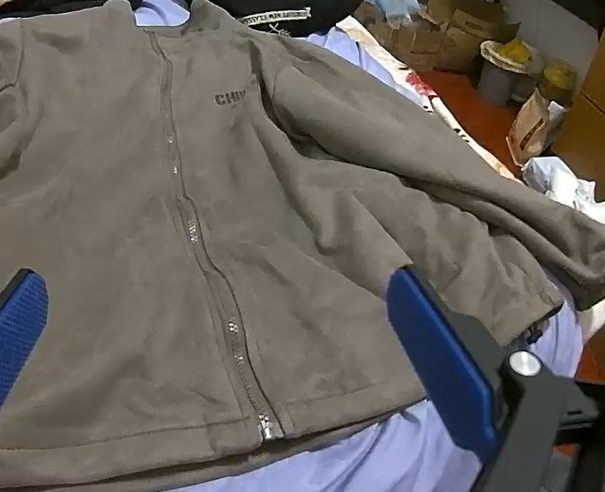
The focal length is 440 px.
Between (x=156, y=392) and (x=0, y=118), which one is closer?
(x=156, y=392)

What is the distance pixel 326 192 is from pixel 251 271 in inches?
5.36

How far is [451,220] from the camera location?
0.412m

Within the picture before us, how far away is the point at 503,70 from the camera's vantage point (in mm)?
1749

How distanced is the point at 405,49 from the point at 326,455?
75.63 inches

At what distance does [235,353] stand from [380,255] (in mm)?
150

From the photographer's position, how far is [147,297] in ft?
0.989

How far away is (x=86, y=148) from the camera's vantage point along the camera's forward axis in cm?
41.2

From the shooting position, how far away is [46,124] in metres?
0.393

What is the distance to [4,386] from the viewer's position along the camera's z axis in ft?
0.279

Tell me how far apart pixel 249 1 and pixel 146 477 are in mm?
770

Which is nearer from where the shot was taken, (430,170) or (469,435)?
(469,435)

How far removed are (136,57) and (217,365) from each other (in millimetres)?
453

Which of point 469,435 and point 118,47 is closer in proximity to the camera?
point 469,435

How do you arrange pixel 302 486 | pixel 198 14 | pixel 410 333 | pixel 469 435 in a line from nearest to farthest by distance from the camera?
pixel 469 435 < pixel 410 333 < pixel 302 486 < pixel 198 14

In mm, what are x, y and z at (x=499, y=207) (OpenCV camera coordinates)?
(216, -32, 447)

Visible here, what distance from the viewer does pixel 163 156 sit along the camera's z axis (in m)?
0.436

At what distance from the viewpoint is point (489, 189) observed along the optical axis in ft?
1.481

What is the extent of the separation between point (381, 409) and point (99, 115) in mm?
412

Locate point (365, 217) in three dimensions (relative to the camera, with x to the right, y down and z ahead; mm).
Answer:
(59, -25, 410)

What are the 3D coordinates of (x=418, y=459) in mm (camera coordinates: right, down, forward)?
(82, 143, 265)

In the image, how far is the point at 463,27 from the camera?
5.840 feet

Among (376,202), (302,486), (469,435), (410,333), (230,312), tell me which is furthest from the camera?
(376,202)
